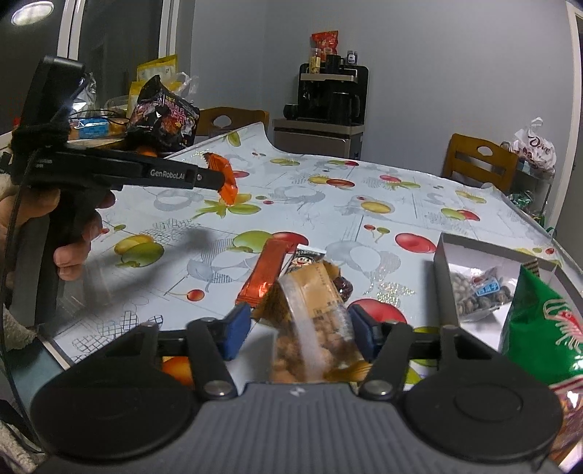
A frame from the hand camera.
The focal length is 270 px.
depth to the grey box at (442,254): 10.1 inches
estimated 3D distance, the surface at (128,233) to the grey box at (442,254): 15.8 inches
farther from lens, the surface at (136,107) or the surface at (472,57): the surface at (472,57)
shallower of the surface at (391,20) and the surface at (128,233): the surface at (128,233)
